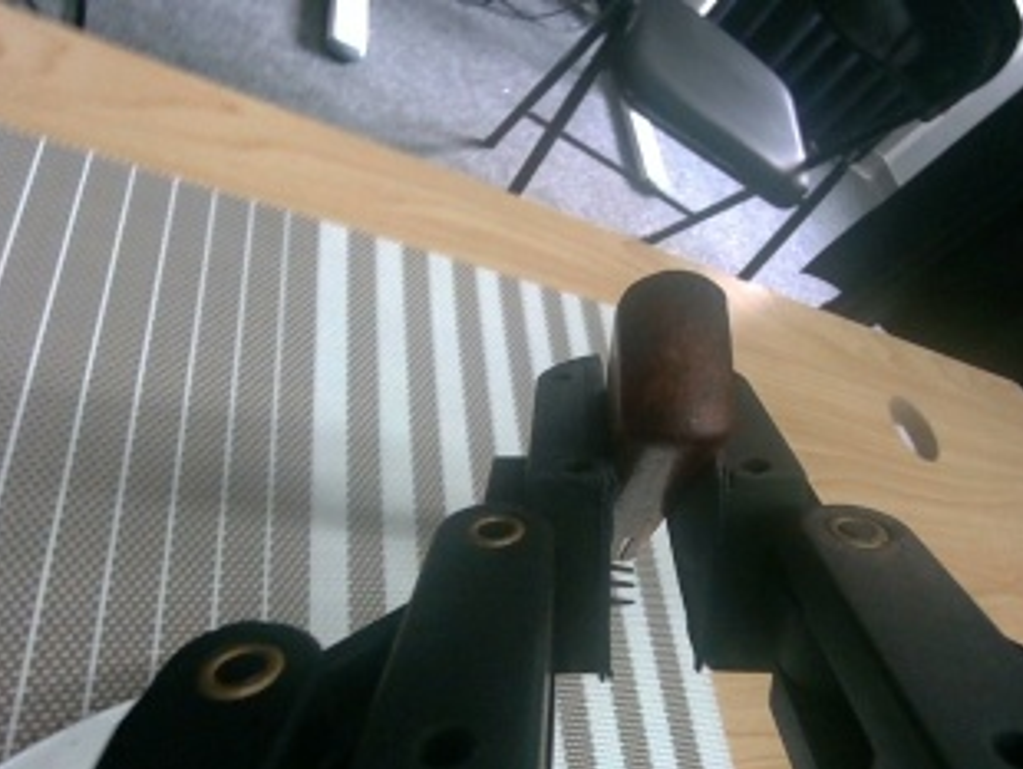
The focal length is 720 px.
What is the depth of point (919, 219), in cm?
143.6
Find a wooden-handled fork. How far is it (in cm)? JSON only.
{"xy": [668, 374], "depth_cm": 8.3}
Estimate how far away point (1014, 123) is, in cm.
131.6
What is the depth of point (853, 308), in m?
1.592
